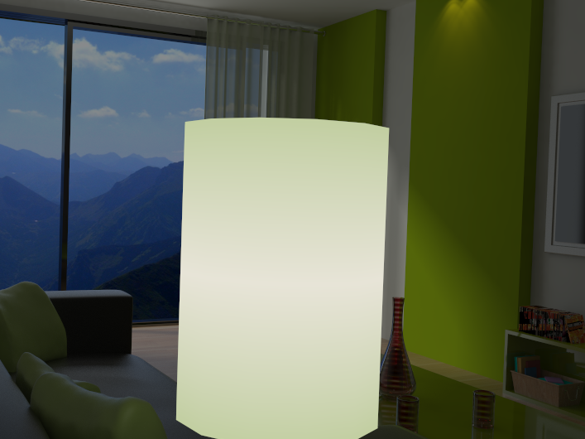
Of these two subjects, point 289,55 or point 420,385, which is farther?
point 289,55

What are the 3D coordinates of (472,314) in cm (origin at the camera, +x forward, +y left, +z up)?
(495, -119, -63)

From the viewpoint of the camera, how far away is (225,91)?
615cm

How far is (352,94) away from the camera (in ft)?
20.3

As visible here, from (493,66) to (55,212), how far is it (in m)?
8.54

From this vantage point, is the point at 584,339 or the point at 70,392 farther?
the point at 584,339

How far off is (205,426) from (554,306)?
156 inches

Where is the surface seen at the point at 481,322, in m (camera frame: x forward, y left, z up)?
(4.88, -1.23, -0.67)

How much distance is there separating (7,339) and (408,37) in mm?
3941

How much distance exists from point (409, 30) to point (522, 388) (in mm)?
2821

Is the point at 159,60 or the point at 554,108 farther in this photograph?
the point at 159,60

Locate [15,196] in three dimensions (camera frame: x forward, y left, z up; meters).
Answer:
(11.31, 4.36, 0.36)

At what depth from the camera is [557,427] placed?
2683 mm

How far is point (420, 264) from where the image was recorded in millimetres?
5407

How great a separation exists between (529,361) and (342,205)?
3831 mm

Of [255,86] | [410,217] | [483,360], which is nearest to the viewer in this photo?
[483,360]

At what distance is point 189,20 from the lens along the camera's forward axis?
6.08m

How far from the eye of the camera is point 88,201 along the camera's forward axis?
11781 millimetres

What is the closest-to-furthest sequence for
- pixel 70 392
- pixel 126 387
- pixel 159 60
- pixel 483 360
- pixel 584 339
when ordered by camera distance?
pixel 70 392 → pixel 126 387 → pixel 584 339 → pixel 483 360 → pixel 159 60

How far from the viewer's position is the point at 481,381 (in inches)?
186

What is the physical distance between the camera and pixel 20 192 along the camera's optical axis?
11.3m

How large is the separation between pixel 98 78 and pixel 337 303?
11.5m

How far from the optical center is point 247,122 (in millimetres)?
880
